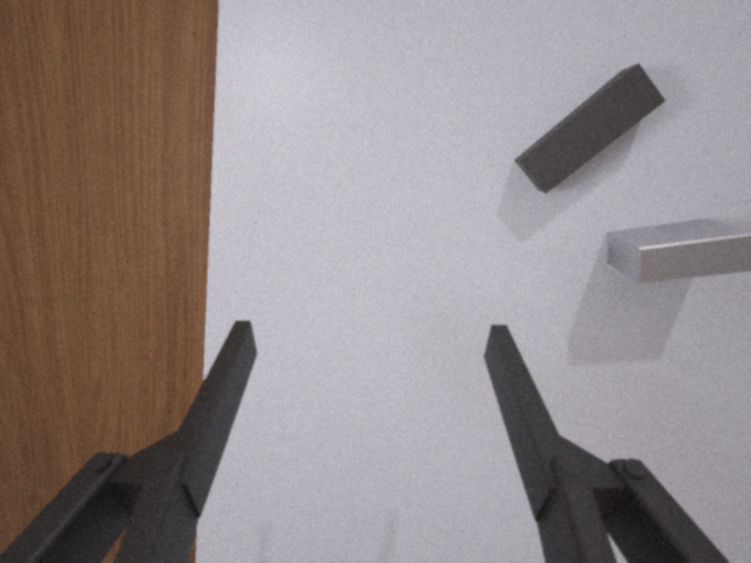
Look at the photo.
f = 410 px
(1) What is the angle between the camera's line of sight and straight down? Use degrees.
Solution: 20 degrees
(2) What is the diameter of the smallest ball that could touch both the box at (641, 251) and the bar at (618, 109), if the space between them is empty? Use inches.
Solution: 1.7 inches
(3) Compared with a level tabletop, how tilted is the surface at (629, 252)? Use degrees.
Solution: 90 degrees
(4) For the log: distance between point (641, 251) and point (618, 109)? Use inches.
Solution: 2.7 inches
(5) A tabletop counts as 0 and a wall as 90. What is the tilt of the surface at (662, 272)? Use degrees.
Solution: 0 degrees
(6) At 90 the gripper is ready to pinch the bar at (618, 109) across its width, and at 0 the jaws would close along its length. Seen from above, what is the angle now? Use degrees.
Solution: 43 degrees
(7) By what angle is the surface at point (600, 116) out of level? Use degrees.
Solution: 0 degrees
